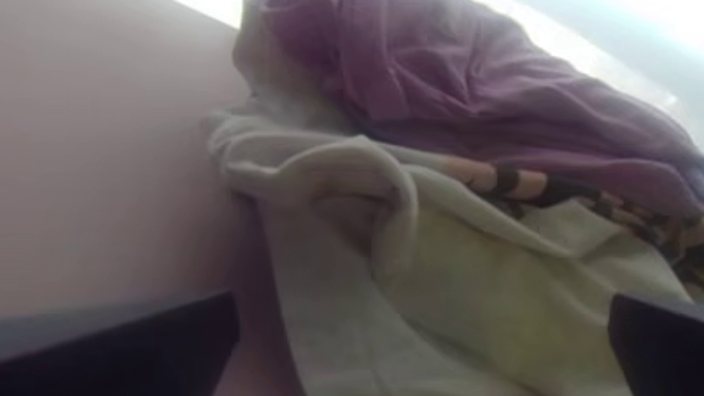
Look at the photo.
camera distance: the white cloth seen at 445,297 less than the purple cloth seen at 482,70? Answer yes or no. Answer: Yes.
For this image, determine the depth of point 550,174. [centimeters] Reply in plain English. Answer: The range from the camera to point 550,174 is 30.3 centimeters.
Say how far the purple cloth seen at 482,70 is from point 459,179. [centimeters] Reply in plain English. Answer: Measured in 3D, the distance from the purple cloth seen at 482,70 to point 459,179 is 10.1 centimeters.
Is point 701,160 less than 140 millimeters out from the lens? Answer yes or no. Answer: No.
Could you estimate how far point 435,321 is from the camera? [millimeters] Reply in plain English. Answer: The range from the camera to point 435,321 is 273 millimeters.
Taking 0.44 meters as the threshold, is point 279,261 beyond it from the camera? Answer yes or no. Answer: No.
